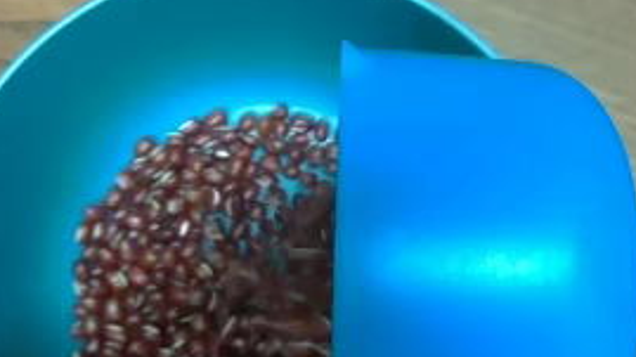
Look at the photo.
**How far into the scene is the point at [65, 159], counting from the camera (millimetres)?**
233 mm or so.

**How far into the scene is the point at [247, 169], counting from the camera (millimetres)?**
247 mm or so.

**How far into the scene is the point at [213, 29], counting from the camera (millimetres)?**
229 mm or so.

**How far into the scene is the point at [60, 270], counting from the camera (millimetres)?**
236 mm or so.

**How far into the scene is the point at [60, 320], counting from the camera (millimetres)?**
231 mm or so.

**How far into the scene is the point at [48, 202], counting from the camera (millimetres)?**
232 mm or so.

